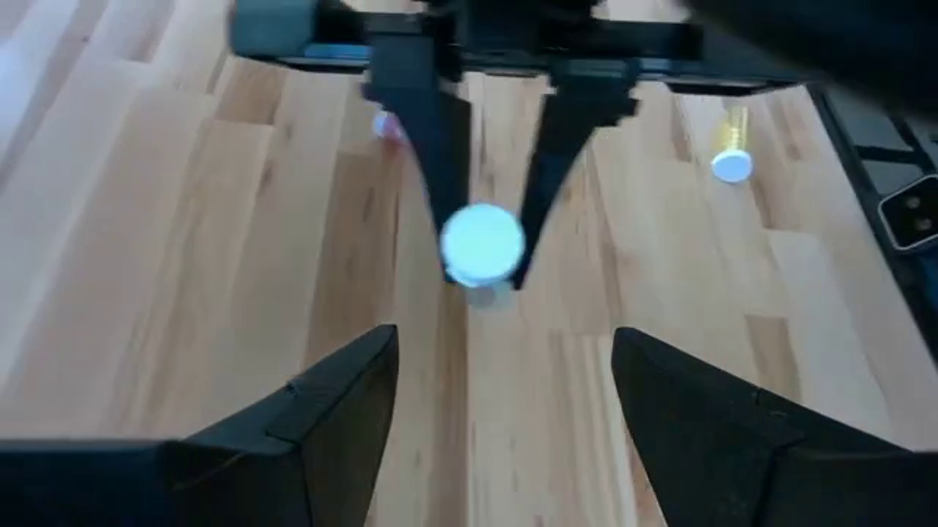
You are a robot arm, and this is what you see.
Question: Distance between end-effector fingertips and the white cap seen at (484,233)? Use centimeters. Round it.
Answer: 5 cm

